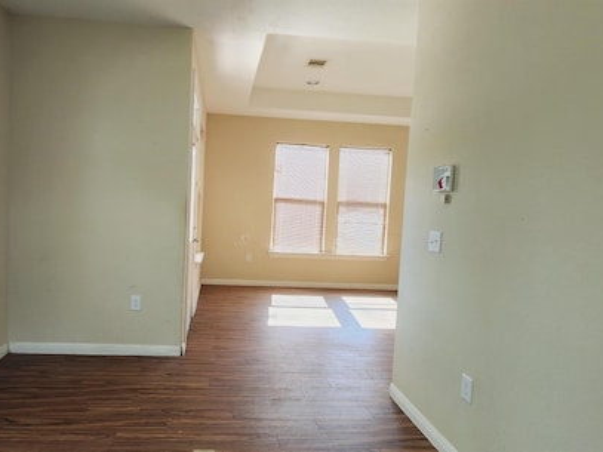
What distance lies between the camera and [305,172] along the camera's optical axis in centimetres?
582

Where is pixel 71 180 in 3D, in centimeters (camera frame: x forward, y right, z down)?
(259, -177, -35)

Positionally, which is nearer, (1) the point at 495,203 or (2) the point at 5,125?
(1) the point at 495,203

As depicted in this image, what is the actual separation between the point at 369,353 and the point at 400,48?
2782 millimetres

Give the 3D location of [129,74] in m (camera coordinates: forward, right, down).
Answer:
(2.64, -1.32, -1.15)

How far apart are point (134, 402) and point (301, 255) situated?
388 cm

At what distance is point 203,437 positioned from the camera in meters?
1.89

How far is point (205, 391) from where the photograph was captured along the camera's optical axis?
7.74 ft

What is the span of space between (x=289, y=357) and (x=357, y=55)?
116 inches

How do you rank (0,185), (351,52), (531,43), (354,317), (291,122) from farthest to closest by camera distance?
1. (291,122)
2. (354,317)
3. (351,52)
4. (0,185)
5. (531,43)

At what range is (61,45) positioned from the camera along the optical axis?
8.27ft

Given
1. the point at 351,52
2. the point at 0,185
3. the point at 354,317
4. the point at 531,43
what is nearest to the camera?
the point at 531,43

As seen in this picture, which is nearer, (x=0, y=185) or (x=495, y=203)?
(x=495, y=203)

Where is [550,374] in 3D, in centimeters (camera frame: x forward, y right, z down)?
(150, 88, 54)

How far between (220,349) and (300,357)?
68 cm

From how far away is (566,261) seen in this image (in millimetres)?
1452

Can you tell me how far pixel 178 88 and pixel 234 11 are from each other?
2.23ft

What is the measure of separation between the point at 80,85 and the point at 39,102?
0.34 meters

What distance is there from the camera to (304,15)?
2549mm

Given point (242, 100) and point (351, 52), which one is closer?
point (351, 52)

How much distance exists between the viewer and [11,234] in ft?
8.24

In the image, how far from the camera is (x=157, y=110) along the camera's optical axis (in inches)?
106

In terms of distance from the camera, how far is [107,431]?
6.01 feet
